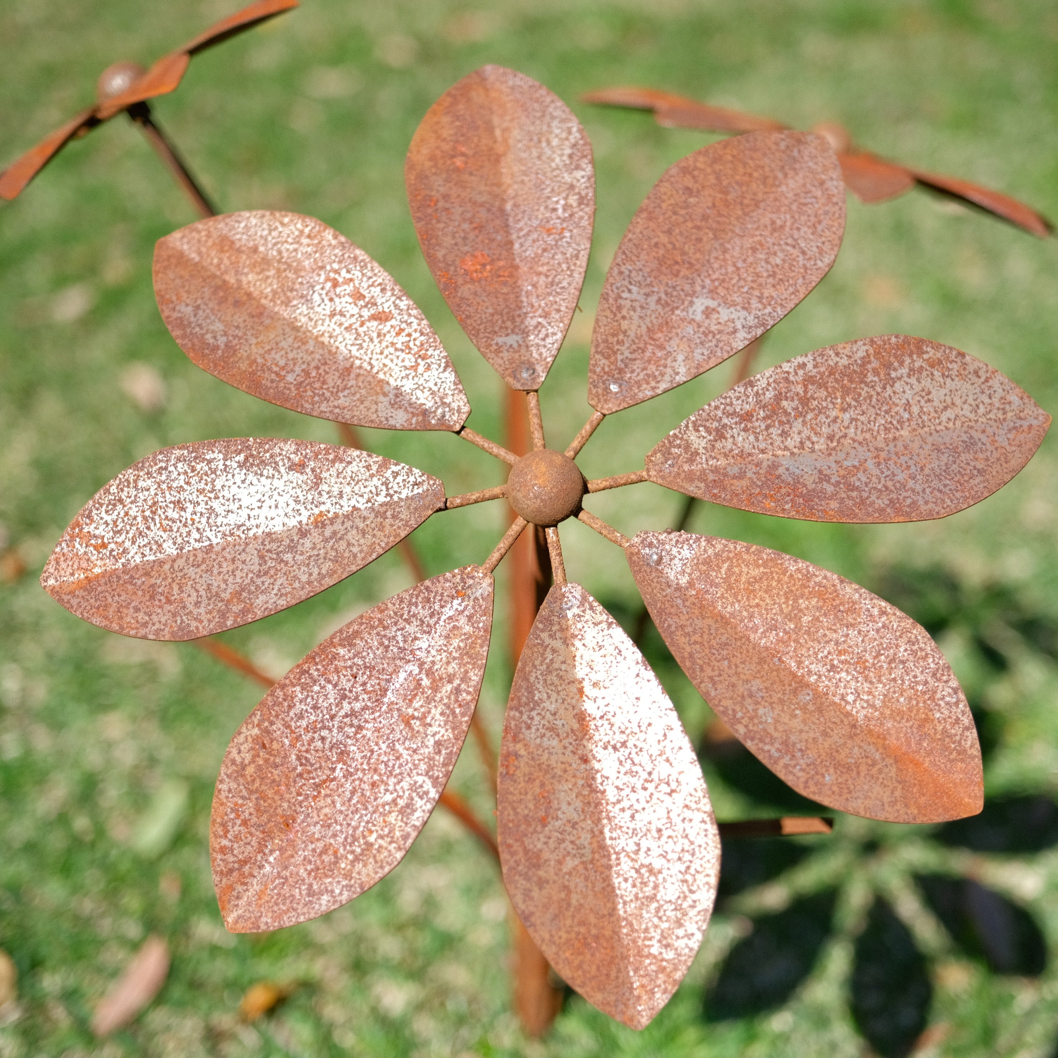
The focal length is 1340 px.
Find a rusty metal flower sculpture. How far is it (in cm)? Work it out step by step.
Position in the image: (576, 659)
Edges: (42, 578), (1027, 459)
Size in pixels = √((1027 − 42)² + (578 − 459)²) = 992 px
Real size ≈ 33.4 cm
Depth = focal length × real size ÷ size in pixels = 1340 × 33.4 ÷ 992 = 45.1 cm
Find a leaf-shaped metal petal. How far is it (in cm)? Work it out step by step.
Position in the image: (603, 813)
Edges: (565, 584), (638, 1025)
Size in pixels = √((638 − 565)² + (1025 − 584)²) = 447 px
Real size ≈ 14.2 cm
Depth = focal length × real size ÷ size in pixels = 1340 × 14.2 ÷ 447 = 42.6 cm
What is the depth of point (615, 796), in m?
0.43
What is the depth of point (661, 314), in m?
0.48
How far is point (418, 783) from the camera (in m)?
0.43
